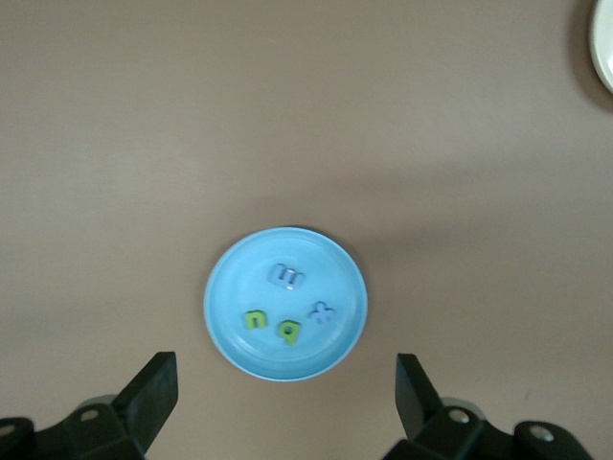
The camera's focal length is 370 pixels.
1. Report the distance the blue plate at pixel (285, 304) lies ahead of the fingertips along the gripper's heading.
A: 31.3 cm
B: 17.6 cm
A: 31.3 cm
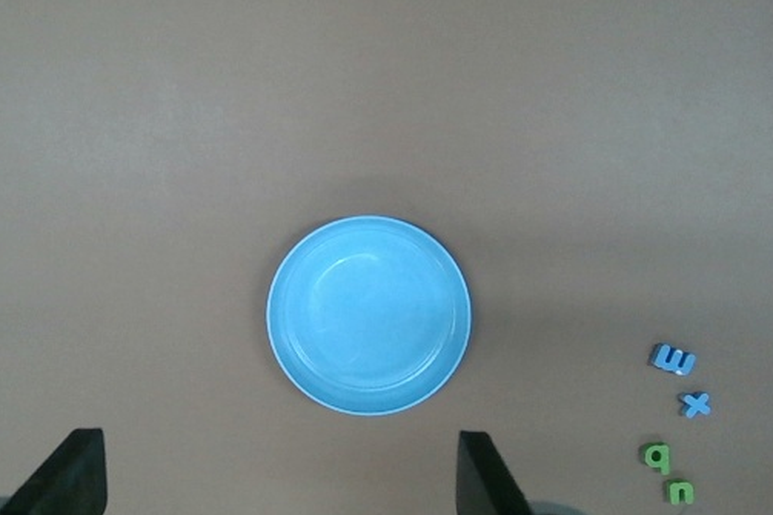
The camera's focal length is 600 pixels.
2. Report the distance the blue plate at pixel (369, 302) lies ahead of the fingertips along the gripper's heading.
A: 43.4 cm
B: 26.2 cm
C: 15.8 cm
A: 43.4 cm
